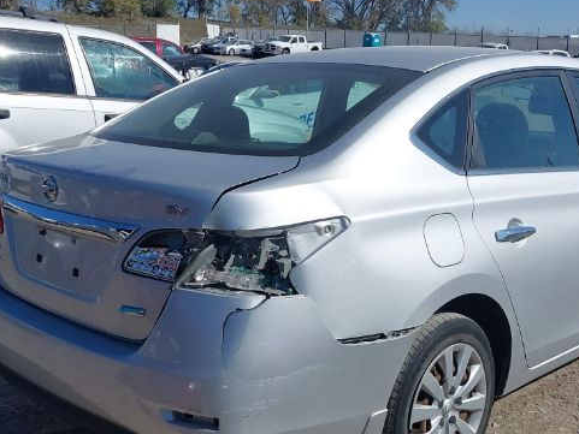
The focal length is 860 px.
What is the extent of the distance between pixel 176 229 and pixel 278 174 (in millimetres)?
410

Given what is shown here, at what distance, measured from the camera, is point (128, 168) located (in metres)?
3.05

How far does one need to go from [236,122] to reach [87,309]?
1081 millimetres

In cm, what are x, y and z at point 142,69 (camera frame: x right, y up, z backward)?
(-124, 125, -737)

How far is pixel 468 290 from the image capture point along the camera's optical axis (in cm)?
323

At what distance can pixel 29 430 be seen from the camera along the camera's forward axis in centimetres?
382

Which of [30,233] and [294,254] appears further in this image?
[30,233]

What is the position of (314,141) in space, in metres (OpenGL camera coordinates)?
(0.09, 0.28, -3.19)

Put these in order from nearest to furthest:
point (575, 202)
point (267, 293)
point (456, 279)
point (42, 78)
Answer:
point (267, 293), point (456, 279), point (575, 202), point (42, 78)

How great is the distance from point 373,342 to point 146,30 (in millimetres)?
74187

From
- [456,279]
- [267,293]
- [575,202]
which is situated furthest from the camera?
[575,202]

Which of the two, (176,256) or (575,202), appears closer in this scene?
(176,256)

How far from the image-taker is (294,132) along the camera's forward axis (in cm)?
333

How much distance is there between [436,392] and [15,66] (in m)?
4.63

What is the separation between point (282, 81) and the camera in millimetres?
3954

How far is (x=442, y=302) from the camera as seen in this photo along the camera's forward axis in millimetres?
3122

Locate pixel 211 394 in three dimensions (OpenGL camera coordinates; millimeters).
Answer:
(-240, -546, -2610)

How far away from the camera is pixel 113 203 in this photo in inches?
114

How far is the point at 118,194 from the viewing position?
9.53 ft

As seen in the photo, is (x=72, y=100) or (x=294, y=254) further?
(x=72, y=100)

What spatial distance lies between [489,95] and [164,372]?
1.93 metres

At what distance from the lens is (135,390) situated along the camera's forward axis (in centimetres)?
273

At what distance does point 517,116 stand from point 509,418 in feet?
4.75
